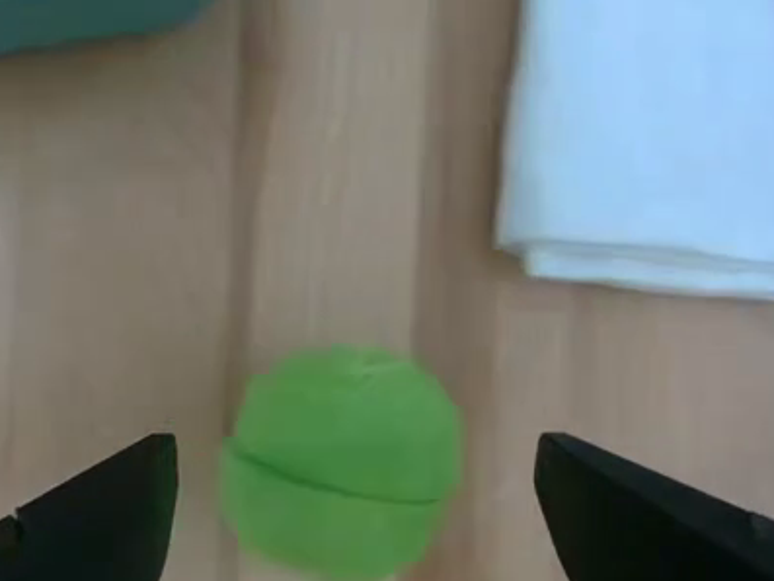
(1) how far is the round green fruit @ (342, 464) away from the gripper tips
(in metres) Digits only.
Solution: 0.007
